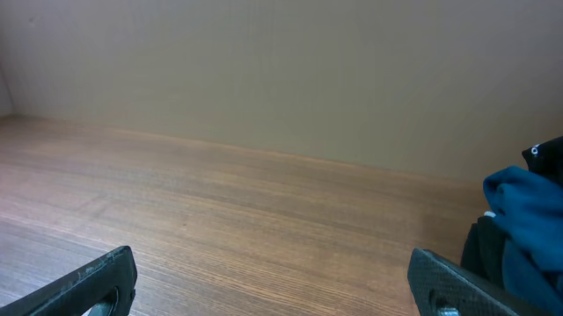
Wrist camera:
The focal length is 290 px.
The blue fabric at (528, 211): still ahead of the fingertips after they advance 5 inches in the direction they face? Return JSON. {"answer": true}
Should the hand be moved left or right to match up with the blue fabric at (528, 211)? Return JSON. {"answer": "right"}
